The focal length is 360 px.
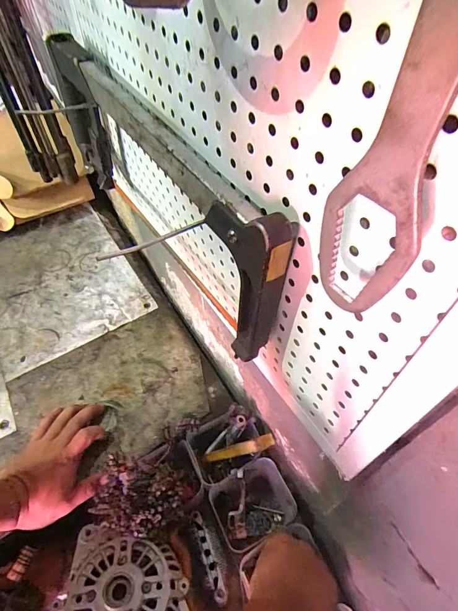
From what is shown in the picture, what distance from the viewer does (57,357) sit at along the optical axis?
637 mm

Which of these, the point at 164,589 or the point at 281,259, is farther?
the point at 164,589

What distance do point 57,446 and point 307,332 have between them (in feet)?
1.444

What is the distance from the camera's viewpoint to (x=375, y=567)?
0.349m

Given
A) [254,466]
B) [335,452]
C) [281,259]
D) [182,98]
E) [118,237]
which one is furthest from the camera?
[118,237]

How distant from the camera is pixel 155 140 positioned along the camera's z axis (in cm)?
24.8

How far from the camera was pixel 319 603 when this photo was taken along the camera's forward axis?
393mm

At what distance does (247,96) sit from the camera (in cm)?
17.9

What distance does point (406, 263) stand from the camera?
0.119 m

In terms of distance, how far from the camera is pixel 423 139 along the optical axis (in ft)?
0.310

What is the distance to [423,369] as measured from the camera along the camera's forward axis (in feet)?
0.534

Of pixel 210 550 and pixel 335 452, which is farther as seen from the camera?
pixel 210 550

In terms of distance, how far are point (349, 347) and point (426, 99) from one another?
0.139m

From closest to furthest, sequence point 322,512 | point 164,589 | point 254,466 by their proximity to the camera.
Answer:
point 164,589 < point 322,512 < point 254,466

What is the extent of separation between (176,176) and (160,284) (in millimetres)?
546

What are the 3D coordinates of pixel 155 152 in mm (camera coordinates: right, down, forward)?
(-53, -110, 256)

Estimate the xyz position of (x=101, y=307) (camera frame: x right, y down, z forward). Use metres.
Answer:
(-0.254, 0.003, 0.710)

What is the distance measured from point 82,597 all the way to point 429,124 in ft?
1.713

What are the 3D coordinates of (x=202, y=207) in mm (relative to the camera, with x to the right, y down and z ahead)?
(-17, -63, 229)

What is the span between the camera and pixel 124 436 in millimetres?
556

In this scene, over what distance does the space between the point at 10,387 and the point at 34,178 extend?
438mm

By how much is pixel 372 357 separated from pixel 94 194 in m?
0.875

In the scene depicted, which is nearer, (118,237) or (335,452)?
(335,452)
